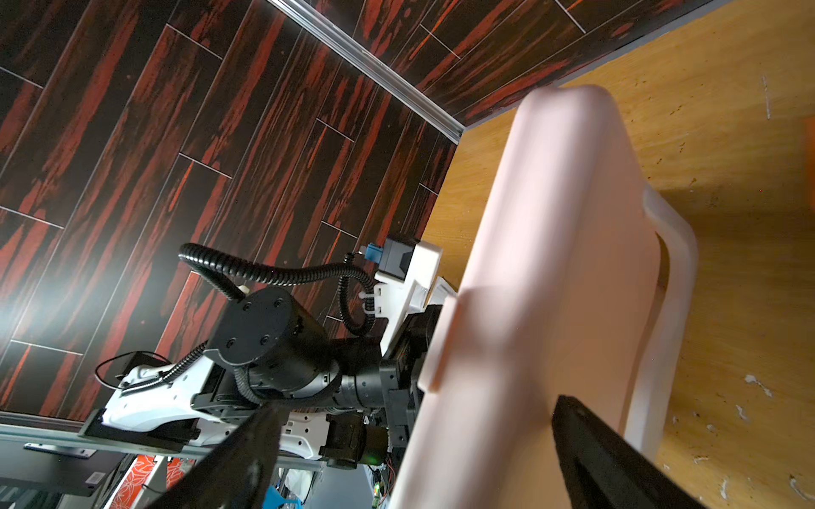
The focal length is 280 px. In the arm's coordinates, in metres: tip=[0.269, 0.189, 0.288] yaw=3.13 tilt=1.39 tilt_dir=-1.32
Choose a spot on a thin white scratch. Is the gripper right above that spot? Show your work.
Thin white scratch: at (748, 378)
Where the gripper would land: (428, 418)
Gap right in the picture ≈ 0.053 m
Gap up in the picture ≈ 0.064 m
Picture right, in the arm's axes = (cos(yaw), sin(yaw)) = (cos(3.13), sin(3.13)) = (-1.000, 0.012)
Picture up, in the arm's axes = (-sin(yaw), cos(yaw)) = (-0.012, -1.000)
Move = gap right × picture right + gap up × picture up = 0.053 × (-1.000, 0.012) + 0.064 × (-0.012, -1.000) = (-0.054, -0.063) m
Target = tip + move = (0.269, 0.189) + (-0.054, -0.063) = (0.215, 0.126) m
Distance to move = √((-0.054)² + (-0.063)²) = 0.083 m
Lined up (within 0.02 m)? 0.083 ≥ 0.02, so no
